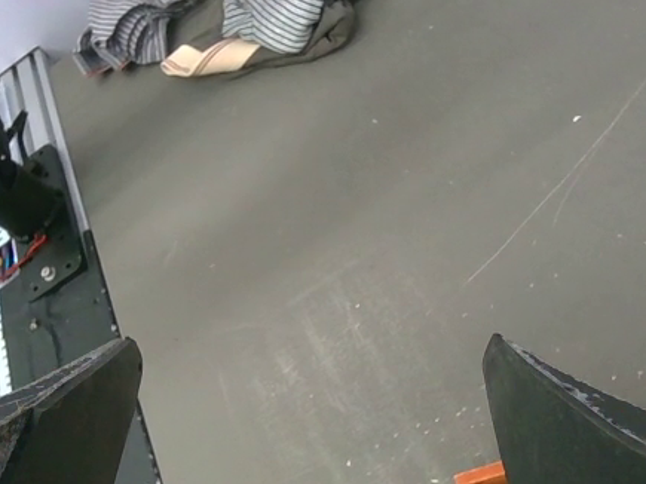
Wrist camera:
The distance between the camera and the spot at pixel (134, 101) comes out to 65.7 cm.
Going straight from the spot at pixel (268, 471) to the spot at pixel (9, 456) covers 33.1 cm.
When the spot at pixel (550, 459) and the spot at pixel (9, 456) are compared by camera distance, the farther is the spot at pixel (550, 459).
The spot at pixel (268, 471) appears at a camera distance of 39.2 cm.
